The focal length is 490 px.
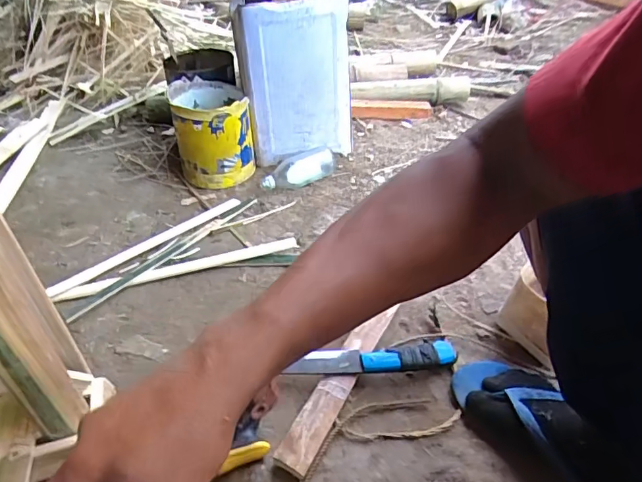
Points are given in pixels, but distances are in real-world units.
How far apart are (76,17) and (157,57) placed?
0.864 feet

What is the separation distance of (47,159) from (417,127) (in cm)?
95.6

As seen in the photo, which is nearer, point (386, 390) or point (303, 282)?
point (303, 282)

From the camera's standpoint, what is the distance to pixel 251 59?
0.94 m

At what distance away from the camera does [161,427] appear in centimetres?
24.6

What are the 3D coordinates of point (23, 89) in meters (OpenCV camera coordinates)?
(-0.898, -0.456, 1.418)

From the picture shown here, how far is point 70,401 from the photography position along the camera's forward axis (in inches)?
15.84

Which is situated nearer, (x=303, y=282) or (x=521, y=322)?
(x=303, y=282)

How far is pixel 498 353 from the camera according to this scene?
72.3 cm

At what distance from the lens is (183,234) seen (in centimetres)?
91.8

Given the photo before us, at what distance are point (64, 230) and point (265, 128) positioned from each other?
0.48 meters

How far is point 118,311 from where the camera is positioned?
2.529ft

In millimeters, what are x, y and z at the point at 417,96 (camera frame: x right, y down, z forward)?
(278, -421, 1428)

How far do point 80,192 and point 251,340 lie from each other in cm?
96.3

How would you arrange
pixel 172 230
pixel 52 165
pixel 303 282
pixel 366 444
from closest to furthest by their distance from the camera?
pixel 303 282, pixel 366 444, pixel 172 230, pixel 52 165

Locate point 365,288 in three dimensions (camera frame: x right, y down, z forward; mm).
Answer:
(26, 28, 293)

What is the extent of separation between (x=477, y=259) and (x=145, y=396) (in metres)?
0.23

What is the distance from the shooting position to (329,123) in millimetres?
1126

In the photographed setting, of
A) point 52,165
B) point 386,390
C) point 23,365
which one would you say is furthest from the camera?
point 52,165

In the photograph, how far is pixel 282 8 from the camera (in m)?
0.89

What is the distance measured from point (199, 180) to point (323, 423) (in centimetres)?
62.6

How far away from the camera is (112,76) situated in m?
1.41

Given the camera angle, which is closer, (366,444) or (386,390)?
(366,444)
